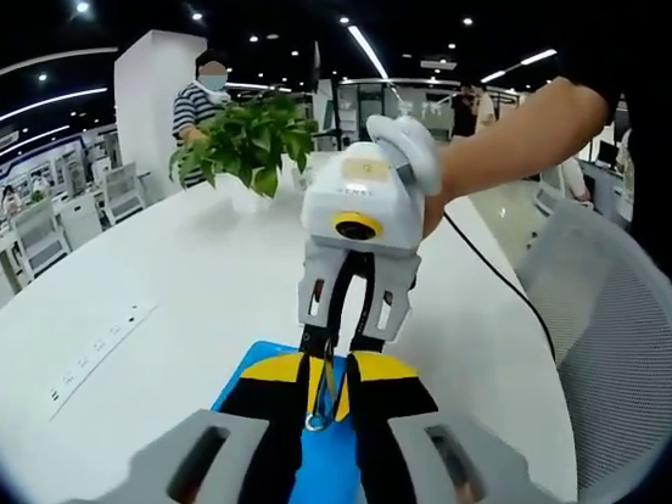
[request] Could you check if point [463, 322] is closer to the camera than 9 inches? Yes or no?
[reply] No.
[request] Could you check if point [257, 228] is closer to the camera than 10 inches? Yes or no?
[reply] No.
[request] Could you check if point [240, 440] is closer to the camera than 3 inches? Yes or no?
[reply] Yes.
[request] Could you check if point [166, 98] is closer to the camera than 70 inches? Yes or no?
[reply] No.
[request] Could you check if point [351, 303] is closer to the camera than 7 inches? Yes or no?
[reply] No.
